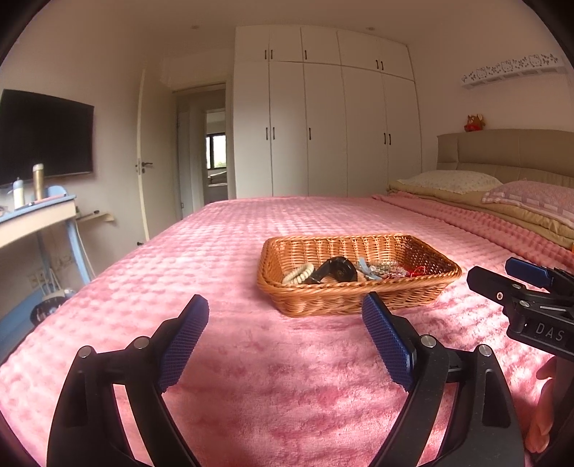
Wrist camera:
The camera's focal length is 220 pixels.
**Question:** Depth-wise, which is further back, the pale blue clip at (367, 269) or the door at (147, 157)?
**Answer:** the door

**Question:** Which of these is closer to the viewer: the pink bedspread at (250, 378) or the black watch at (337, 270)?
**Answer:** the pink bedspread

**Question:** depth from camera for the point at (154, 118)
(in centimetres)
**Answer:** 194 centimetres

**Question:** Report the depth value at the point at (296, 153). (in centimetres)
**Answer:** 208 centimetres

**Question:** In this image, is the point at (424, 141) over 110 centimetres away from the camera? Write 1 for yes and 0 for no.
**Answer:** 1

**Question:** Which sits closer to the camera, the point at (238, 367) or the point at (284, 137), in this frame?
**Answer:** the point at (238, 367)

